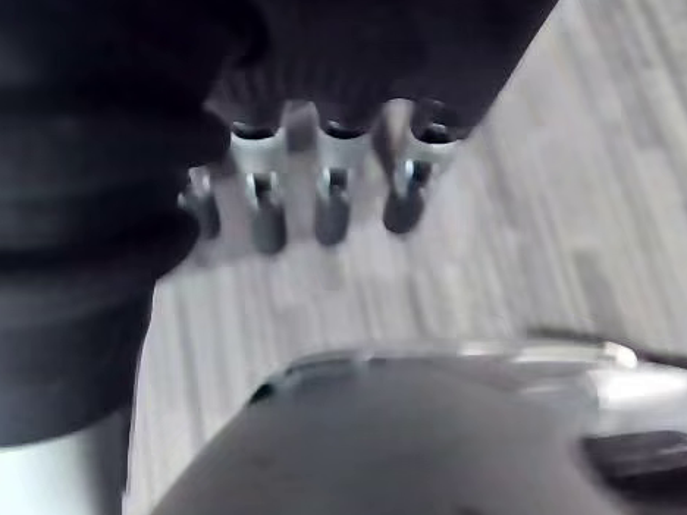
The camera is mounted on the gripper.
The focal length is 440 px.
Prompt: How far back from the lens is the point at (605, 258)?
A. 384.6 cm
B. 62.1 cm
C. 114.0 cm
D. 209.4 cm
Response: B

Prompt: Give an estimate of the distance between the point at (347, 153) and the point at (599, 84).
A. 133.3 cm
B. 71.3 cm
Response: B

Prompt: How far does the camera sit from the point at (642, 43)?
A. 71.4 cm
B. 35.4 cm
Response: A

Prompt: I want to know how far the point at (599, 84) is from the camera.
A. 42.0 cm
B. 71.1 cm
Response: B

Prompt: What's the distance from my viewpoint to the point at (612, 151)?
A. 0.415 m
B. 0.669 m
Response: B

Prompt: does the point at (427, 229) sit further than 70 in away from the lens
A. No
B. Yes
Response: A

